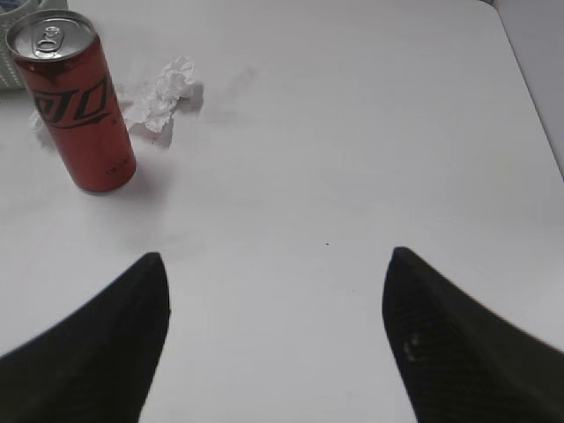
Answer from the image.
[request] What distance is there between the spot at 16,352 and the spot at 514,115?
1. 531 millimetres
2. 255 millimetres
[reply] 1
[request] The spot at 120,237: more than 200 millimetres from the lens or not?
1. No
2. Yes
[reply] 2
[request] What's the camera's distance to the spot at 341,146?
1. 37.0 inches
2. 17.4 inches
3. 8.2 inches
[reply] 2
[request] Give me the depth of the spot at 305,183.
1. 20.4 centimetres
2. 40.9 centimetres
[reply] 2
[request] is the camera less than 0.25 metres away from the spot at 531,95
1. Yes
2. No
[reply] 2
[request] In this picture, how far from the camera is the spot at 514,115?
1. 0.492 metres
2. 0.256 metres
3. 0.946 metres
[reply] 1
